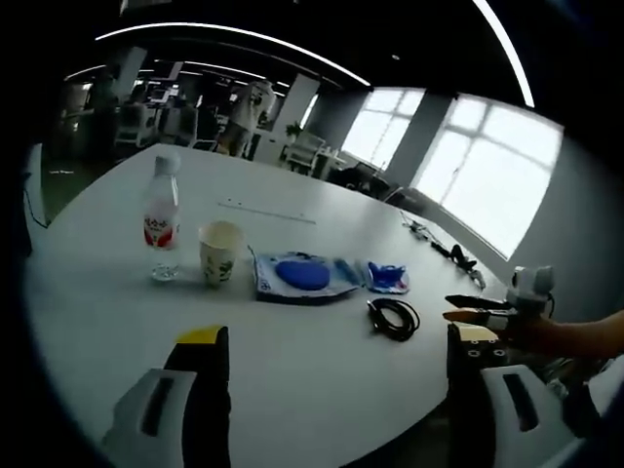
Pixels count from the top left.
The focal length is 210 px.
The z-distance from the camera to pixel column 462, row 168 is 82.0 in.
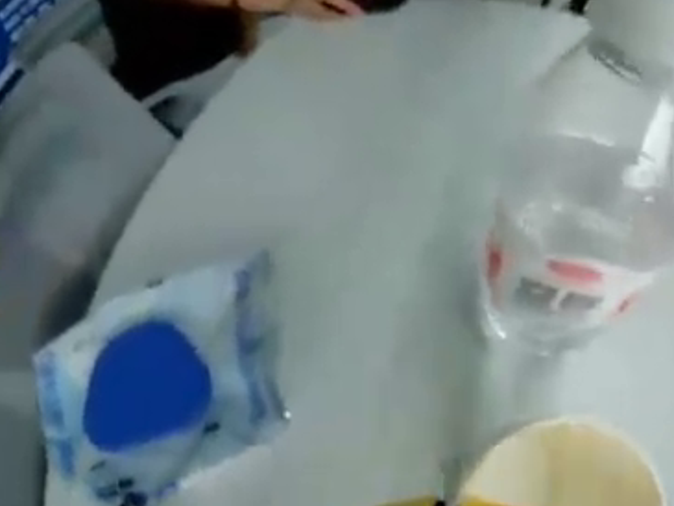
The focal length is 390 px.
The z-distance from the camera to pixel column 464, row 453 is 6.1 in.
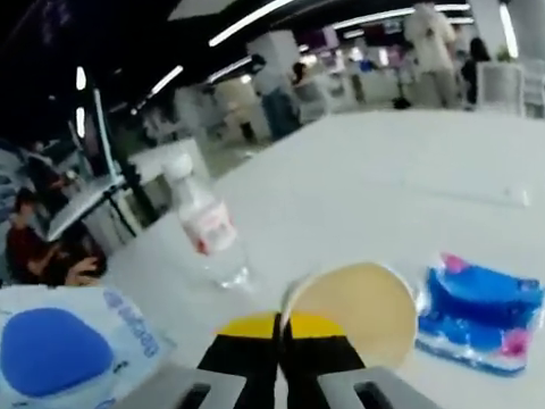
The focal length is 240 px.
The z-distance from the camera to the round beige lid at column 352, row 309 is 3.8 in.
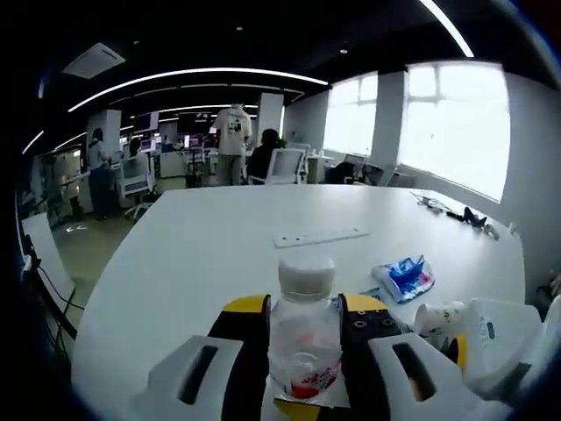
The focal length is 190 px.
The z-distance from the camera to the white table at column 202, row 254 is 14.5 in.
